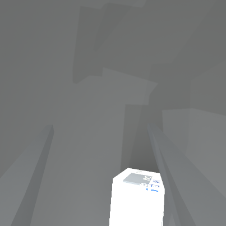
### Tell me how far into the scene the box near (136, 207) sits, measured from the camera. Give it in cm. Digits only.
12

### When you look at this photo, can you tell me which of the two, the point at (174, 20) or the point at (17, 93), is positioned farther away from the camera that took it?
point at (17, 93)

### What distance is the point at (88, 19) from the camera at, in cm? Digits only.
20

### Using depth, how far is the point at (143, 108) from the box near (136, 207), in cm? Digits only.
8

### Let me know the depth of the point at (136, 116). Give it in cm. Digits only.
17

### How much farther from the viewer is the point at (58, 92) than the point at (143, 108), in cm? Digits only.
3

### Work out how far the point at (81, 172) is from the point at (136, 116). Give it in cm. Digits only.
7

### Depth estimate for the point at (81, 172), please. Give it in cm. Digits only.
18

